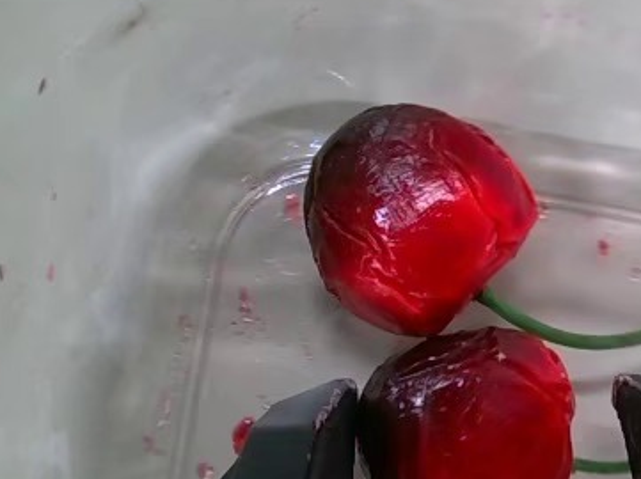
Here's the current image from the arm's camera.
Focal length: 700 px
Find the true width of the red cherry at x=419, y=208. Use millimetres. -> approx. 30 millimetres
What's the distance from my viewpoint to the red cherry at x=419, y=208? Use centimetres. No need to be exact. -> approx. 9 centimetres
